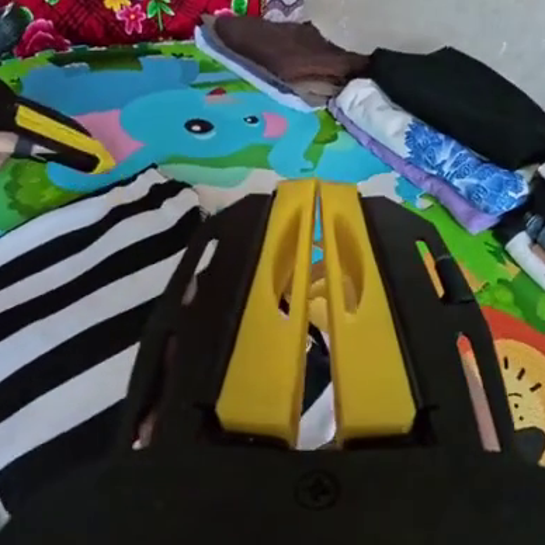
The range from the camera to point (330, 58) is 99.5 centimetres.
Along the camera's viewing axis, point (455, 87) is 76.4 centimetres out.
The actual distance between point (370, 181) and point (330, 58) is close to 46.1 centimetres.
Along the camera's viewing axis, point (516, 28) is 83.3 centimetres out.
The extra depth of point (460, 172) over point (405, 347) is 60.5 centimetres.
